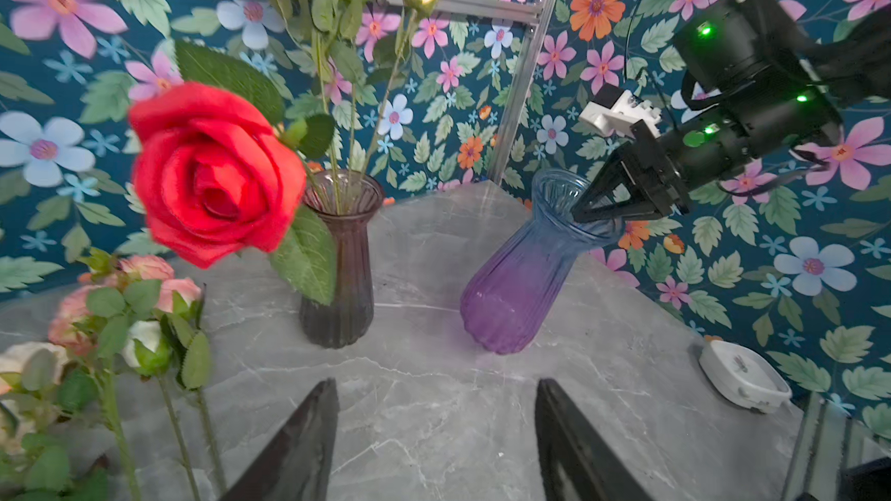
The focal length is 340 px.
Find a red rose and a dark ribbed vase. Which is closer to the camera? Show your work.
Red rose: pixel (217, 177), depth ~ 12.4 cm
Dark ribbed vase: pixel (333, 324), depth ~ 45.5 cm
Comparison: 12.4 < 45.5
Answer: red rose
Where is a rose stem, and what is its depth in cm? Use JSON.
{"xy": [186, 461], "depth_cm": 34.4}
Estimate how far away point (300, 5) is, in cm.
39.1
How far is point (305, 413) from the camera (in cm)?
8.0
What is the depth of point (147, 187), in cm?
12.3
